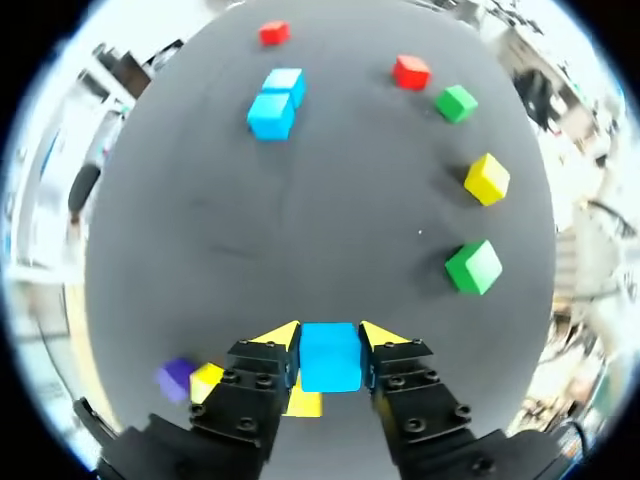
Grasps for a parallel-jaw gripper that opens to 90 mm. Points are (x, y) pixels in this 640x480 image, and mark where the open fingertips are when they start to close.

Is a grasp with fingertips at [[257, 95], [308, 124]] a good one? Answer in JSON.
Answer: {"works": true}

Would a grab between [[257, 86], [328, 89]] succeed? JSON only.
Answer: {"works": true}

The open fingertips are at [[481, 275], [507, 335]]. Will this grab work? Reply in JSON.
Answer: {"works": false, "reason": "finger_hits_object"}

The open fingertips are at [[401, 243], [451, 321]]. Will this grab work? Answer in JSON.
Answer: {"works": false, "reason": "misses"}

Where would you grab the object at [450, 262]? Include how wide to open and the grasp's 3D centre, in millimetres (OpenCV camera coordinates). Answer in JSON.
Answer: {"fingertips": [[445, 234], [484, 300]], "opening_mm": 69, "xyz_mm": [110, 19, 142]}

